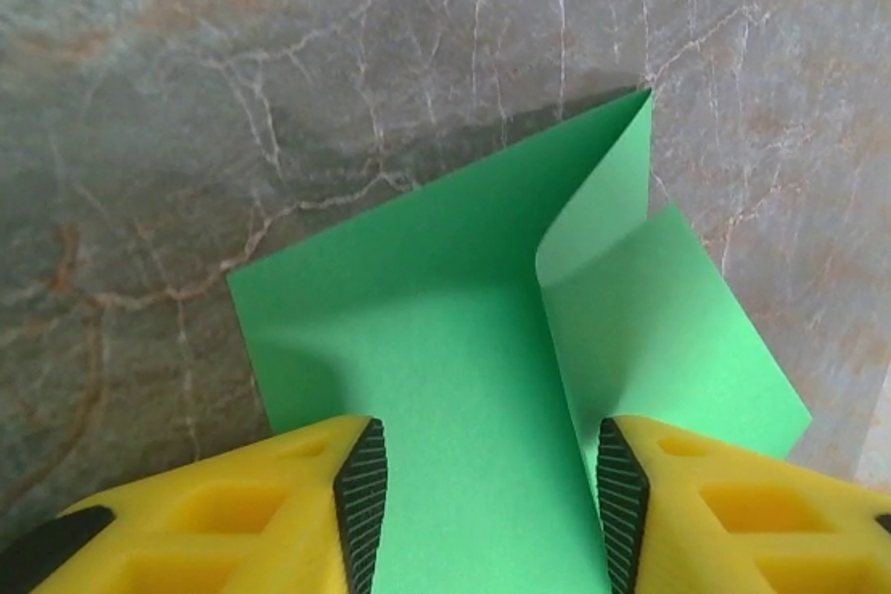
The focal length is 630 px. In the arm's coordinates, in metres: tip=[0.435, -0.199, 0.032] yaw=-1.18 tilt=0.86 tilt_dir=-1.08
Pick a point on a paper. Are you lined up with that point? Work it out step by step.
Paper: at (406, 316)
Going straight down, the gripper lands at: (425, 403)
Gap right in the image ≈ -0.001 m
Gap up in the image ≈ 0.017 m
Image right, in the arm's axes = (cos(yaw), sin(yaw)) = (cos(-1.18), sin(-1.18)) = (0.381, -0.925)
Image up, in the arm's axes = (-sin(yaw), cos(yaw)) = (0.925, 0.381)
Move = gap right * image right + gap up * image up = -0.001 * (0.381, -0.925) + 0.017 * (0.925, 0.381) = (0.015, 0.007) m
Target = tip + move = (0.435, -0.199) + (0.015, 0.007) = (0.450, -0.192) m
Length of the move = sqrt(0.015^2 + 0.007^2) = 0.017 m
Lined up (within 0.02 m)? 0.017 < 0.02, so yes
